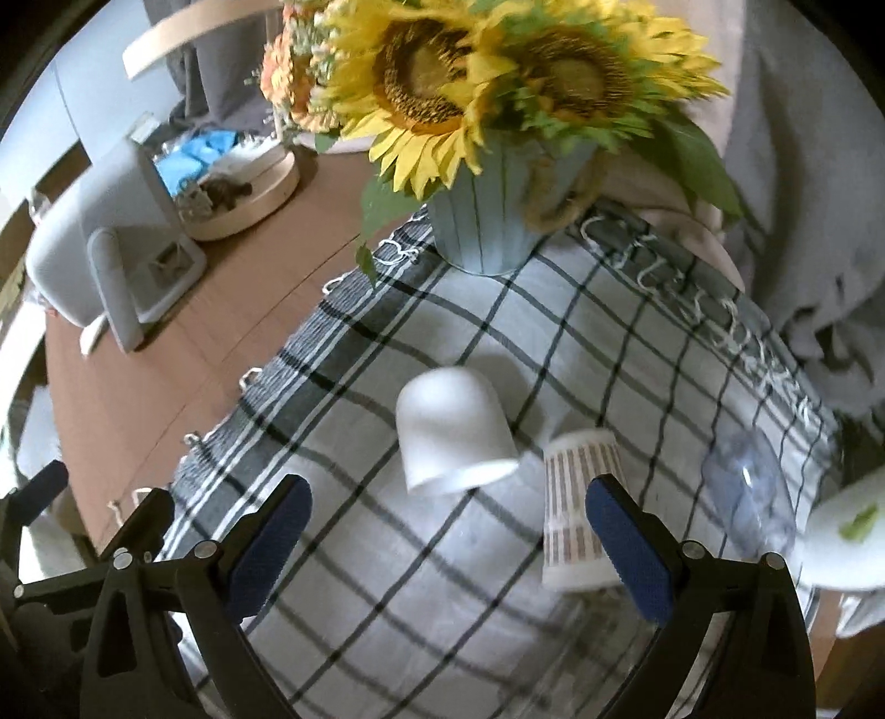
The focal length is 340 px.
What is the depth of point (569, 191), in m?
0.199
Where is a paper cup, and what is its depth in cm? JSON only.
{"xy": [576, 458], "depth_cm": 18.4}
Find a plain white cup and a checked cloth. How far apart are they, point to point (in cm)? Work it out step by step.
Plain white cup: pixel (456, 440), depth ~ 17.1 cm
Checked cloth: pixel (407, 608), depth ~ 18.4 cm
Offset across the image ~ 12.1 cm
Depth offset = 18.4 - 17.1 = 1.3 cm
Distance = sqrt(offset across the image**2 + depth offset**2) = sqrt(12.1**2 + 1.3**2) = 12.2 cm
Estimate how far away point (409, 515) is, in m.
0.209
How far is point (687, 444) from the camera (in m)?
0.235
